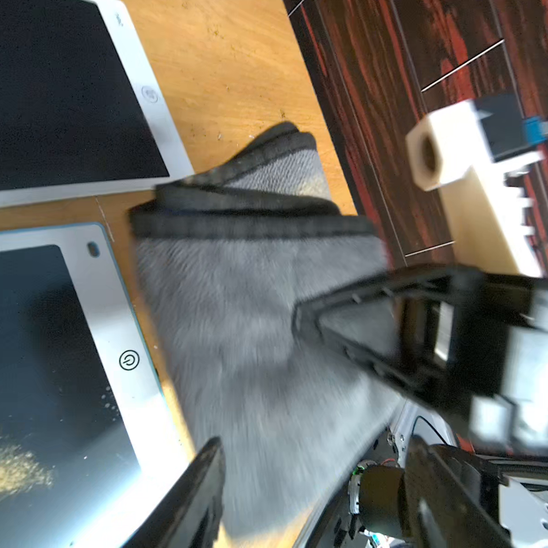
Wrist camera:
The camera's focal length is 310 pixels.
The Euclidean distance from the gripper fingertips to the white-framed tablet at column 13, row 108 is 25.7 centimetres.
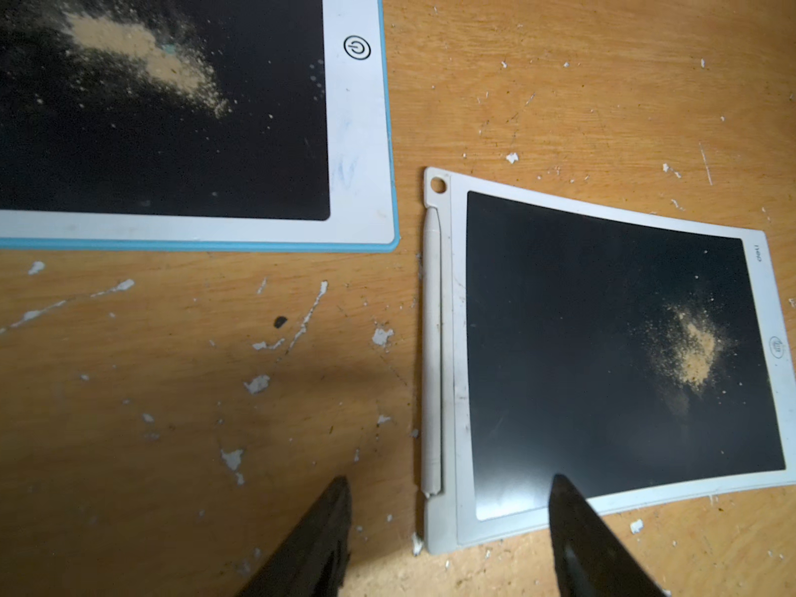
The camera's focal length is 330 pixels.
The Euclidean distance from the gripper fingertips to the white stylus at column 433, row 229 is 10.4 centimetres.
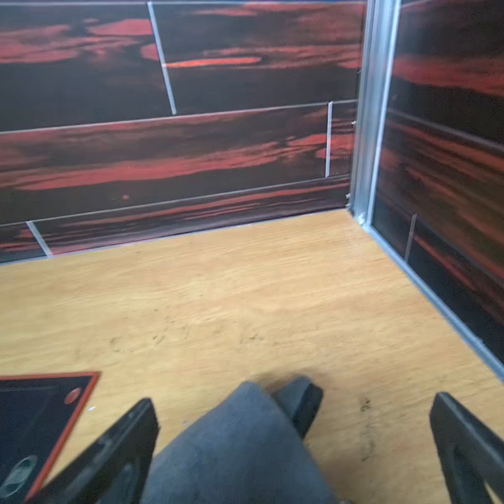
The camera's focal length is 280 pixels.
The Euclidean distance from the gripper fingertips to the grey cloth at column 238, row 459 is 9.5 centimetres.
